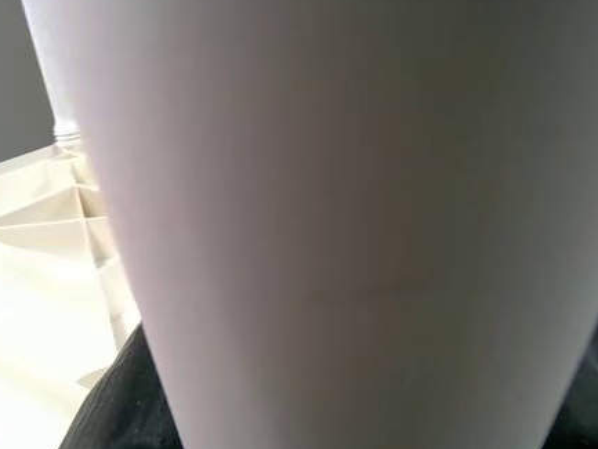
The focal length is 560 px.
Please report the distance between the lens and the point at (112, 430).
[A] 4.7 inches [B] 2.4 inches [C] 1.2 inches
B
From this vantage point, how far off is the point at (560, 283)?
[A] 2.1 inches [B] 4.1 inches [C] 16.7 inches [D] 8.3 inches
A
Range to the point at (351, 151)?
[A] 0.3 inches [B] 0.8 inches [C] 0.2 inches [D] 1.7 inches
D
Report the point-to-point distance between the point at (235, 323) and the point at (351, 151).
0.8 inches.
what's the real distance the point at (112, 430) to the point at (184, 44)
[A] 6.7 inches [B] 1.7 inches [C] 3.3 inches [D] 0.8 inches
B
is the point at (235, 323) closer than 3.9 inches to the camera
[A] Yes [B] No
A
